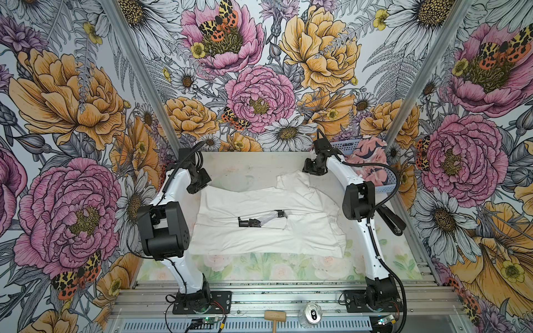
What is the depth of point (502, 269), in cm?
62.4
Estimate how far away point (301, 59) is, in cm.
88.2
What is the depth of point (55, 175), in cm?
54.9
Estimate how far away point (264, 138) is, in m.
1.195
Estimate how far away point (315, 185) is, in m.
1.096
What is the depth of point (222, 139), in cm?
120.3
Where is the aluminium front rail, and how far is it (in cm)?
(142, 300), 78.1 cm
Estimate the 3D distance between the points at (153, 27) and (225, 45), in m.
0.265
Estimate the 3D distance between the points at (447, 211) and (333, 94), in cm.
67.1
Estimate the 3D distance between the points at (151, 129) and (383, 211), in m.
1.144
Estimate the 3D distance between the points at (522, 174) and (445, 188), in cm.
26.1
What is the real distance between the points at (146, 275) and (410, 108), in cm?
136.4
